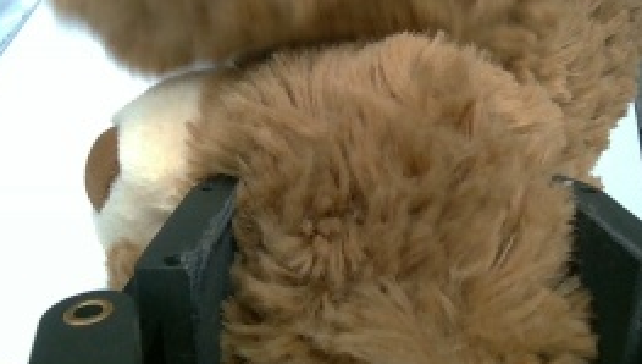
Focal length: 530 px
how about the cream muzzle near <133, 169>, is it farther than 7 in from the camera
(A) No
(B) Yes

A

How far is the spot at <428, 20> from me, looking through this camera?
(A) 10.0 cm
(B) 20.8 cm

A

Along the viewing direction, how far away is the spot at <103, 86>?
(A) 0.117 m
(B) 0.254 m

B

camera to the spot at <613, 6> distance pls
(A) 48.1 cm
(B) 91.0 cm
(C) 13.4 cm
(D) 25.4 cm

C

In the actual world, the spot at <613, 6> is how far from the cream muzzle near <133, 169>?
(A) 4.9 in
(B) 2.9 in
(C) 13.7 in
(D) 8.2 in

A

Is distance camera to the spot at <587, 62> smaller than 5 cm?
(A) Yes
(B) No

B

